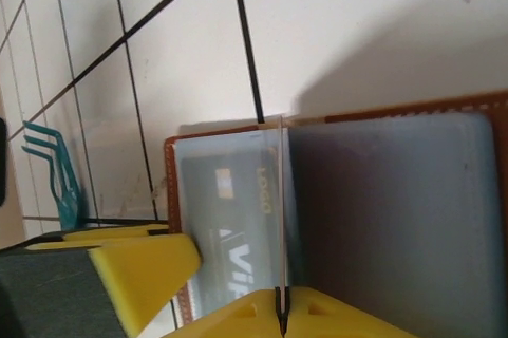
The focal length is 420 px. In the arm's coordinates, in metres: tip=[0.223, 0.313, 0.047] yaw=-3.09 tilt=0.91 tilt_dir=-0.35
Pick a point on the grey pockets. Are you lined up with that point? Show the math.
Grey pockets: at (392, 250)
Spot straight below the gripper: (356, 281)
Offset right in the image ≈ 0.011 m
Offset up in the image ≈ 0.010 m
Image right, in the arm's axes = (cos(yaw), sin(yaw)) = (cos(-3.09), sin(-3.09)) = (-0.999, -0.052)
Image up, in the arm's axes = (-sin(yaw), cos(yaw)) = (0.052, -0.999)
Move = offset right × image right + offset up × image up = 0.011 × (-0.999, -0.052) + 0.010 × (0.052, -0.999) = (-0.010, -0.011) m
Target = tip + move = (0.223, 0.313) + (-0.010, -0.011) = (0.213, 0.302) m
Distance to move = √((-0.010)² + (-0.011)²) = 0.015 m
Lined up (within 0.02 m)? 0.015 < 0.02, so yes
